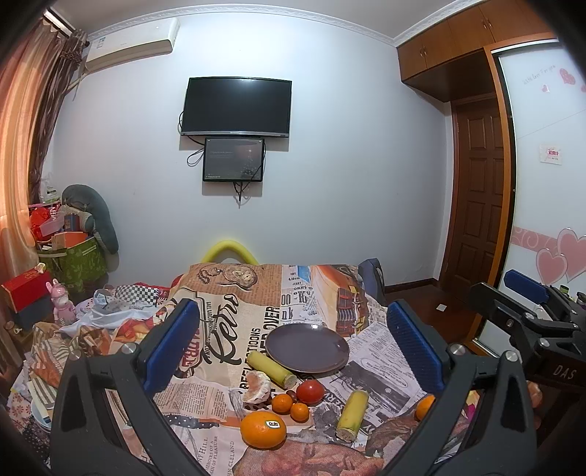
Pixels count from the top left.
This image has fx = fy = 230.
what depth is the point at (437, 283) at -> 2.07 m.
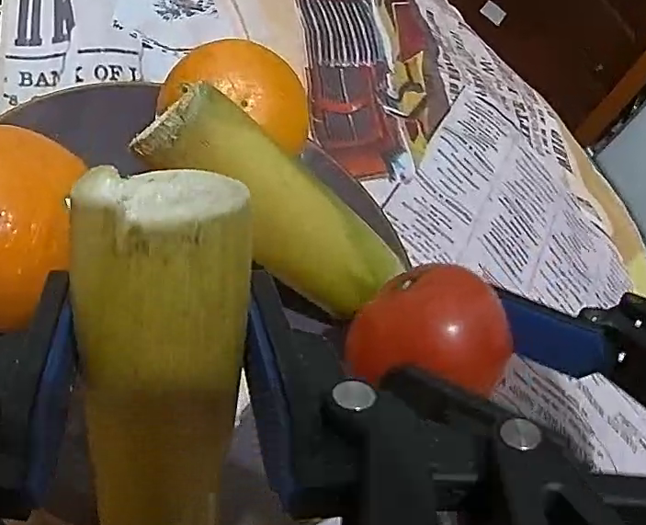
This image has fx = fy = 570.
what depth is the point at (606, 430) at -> 0.27 m.
